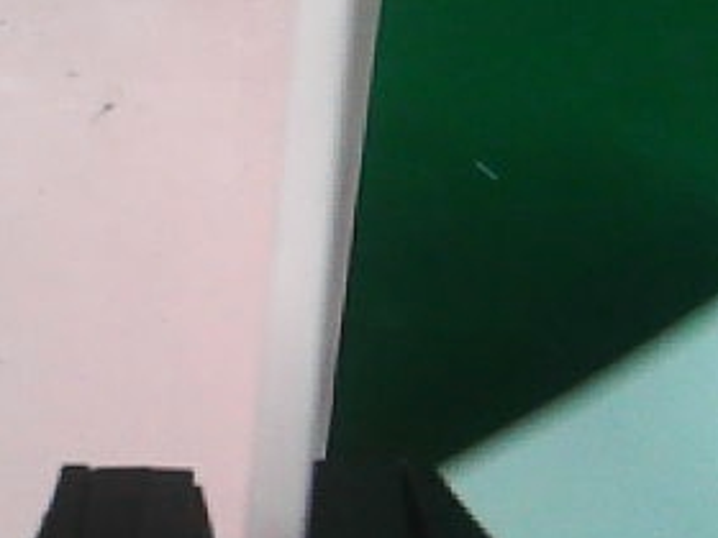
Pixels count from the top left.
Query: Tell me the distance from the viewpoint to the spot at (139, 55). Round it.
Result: 0.19 m
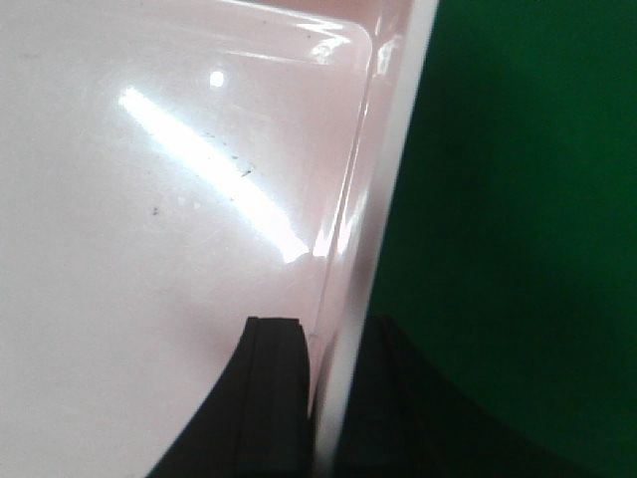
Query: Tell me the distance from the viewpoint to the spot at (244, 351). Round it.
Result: 0.09 m
